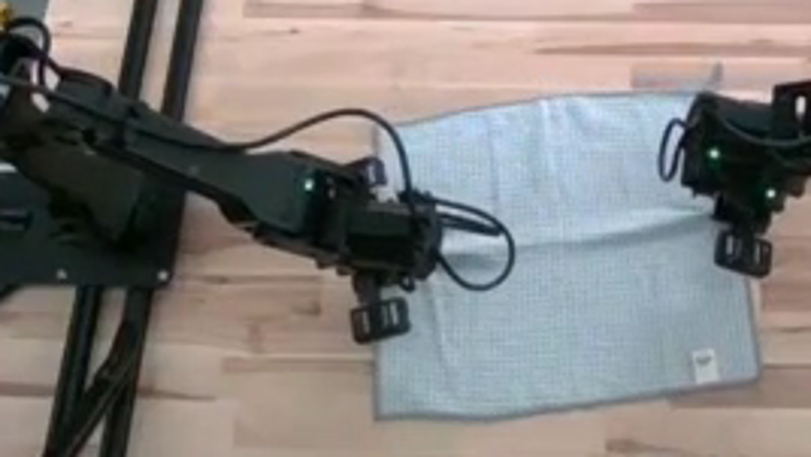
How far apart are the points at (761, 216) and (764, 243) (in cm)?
3.7
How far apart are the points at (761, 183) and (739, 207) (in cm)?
5.5
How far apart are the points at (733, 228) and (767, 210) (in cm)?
5.4
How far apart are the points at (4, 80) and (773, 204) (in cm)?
68.6
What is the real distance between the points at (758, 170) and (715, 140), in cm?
8.2
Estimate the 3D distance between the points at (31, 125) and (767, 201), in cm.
65.9
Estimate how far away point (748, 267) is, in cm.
93.8
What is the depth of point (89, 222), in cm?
88.8
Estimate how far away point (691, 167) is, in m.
0.953
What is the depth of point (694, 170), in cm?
95.0
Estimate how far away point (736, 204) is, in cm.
97.7
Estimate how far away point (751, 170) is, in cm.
93.1
